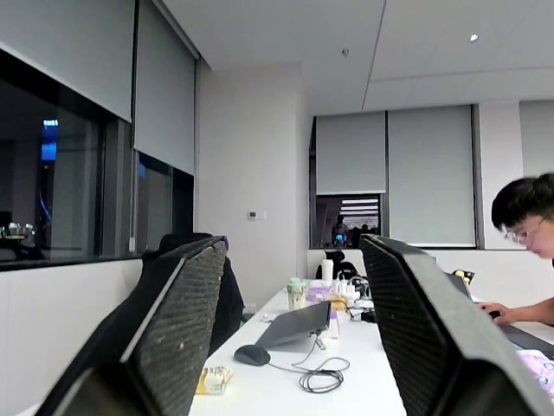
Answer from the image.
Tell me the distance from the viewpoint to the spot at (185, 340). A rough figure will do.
Approximately 7cm
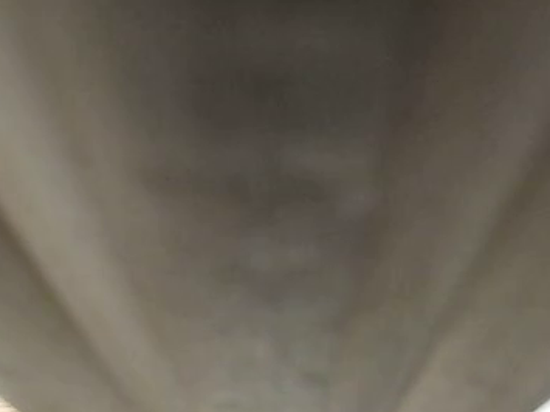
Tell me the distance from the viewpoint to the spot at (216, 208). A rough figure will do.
Approximately 4cm
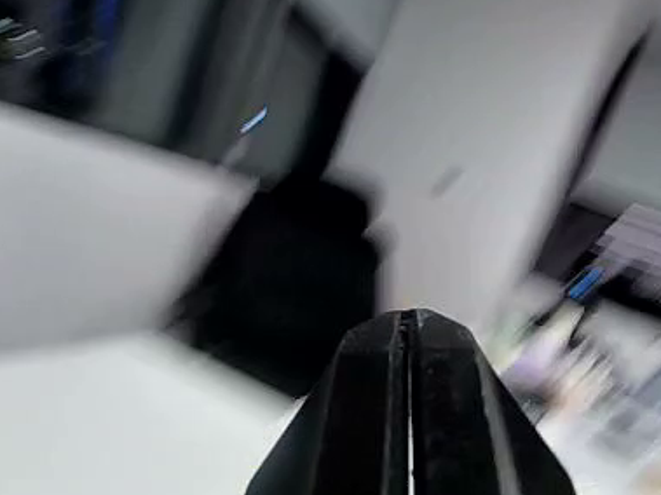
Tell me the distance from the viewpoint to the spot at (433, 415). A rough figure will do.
Approximately 6cm
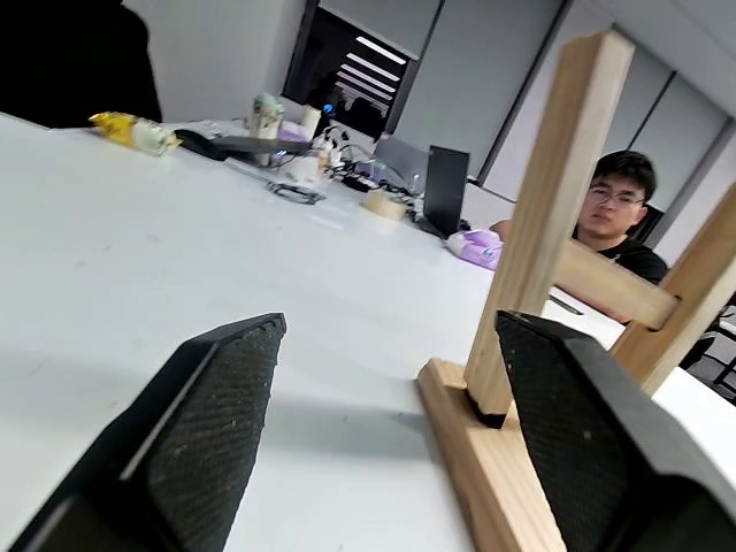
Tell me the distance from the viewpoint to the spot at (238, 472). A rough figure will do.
Approximately 7cm
